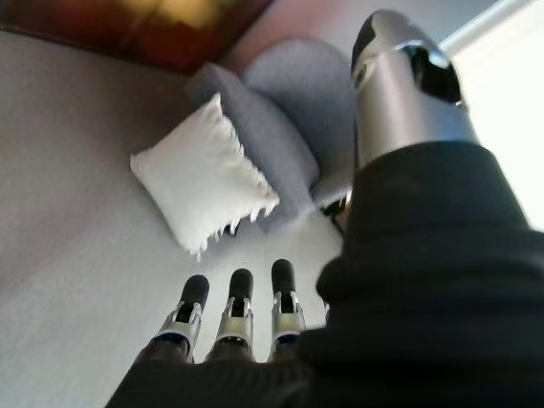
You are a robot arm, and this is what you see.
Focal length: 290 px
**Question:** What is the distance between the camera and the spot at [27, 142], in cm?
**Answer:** 76.7

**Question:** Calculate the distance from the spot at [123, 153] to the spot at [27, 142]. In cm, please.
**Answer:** 28.5

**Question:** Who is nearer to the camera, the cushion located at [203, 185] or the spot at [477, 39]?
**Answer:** cushion located at [203, 185]

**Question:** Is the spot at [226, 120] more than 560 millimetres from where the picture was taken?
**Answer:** Yes

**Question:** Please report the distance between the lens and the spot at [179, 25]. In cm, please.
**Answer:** 137.4

